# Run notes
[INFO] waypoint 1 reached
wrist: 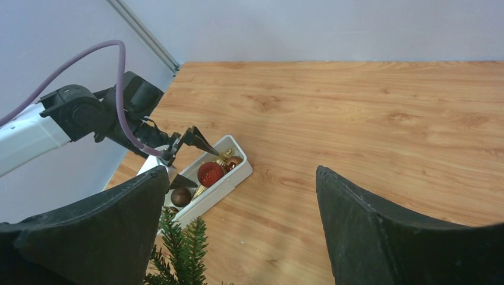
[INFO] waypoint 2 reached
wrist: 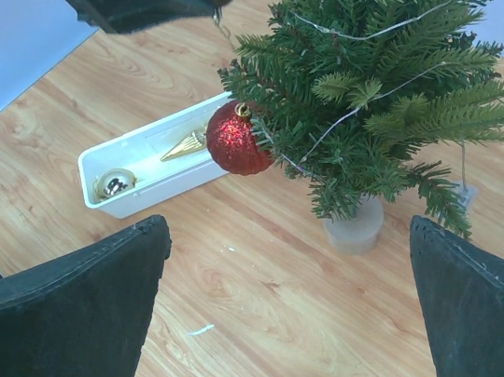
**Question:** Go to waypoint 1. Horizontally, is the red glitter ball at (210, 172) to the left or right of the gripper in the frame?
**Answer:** Left

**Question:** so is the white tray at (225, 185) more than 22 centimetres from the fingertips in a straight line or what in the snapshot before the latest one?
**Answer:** Yep

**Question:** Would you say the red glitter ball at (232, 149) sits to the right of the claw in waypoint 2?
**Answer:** Nope

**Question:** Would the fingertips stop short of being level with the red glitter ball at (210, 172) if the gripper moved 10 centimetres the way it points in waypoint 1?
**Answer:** Yep

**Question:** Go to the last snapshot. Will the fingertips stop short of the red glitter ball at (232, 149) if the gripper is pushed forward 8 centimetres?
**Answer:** Yep

